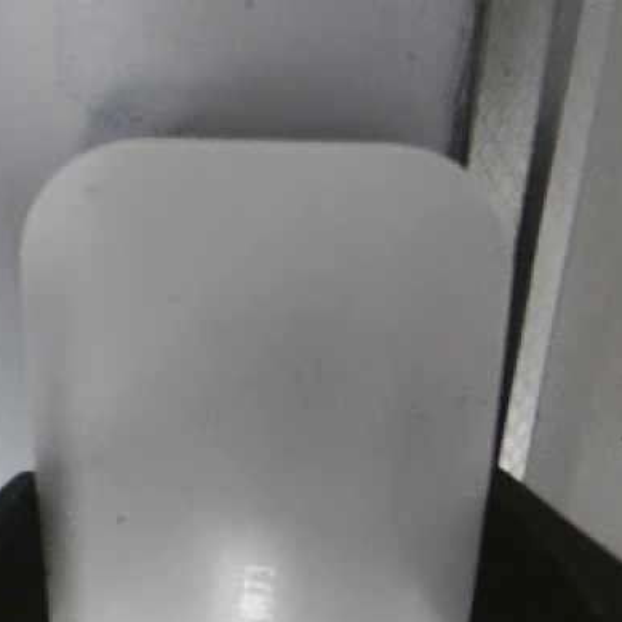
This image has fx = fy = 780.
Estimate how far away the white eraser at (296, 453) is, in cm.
10.3
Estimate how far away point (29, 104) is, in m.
0.13
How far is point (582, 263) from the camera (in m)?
0.14
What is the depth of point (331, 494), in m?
0.10
